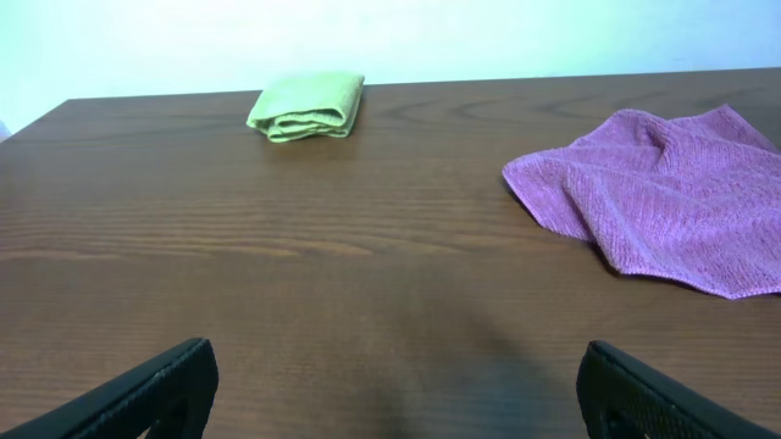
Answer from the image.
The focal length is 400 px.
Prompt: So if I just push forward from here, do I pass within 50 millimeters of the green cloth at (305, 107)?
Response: no

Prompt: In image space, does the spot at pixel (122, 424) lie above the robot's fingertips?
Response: no

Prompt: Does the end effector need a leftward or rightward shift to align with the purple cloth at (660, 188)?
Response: right

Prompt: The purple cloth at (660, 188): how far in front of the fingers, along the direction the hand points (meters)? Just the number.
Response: 0.250

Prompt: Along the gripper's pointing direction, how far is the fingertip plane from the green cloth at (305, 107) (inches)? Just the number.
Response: 15.4

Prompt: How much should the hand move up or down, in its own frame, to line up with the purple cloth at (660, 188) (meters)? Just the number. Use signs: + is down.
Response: 0.054

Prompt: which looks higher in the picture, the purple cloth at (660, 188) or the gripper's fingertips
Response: the purple cloth at (660, 188)

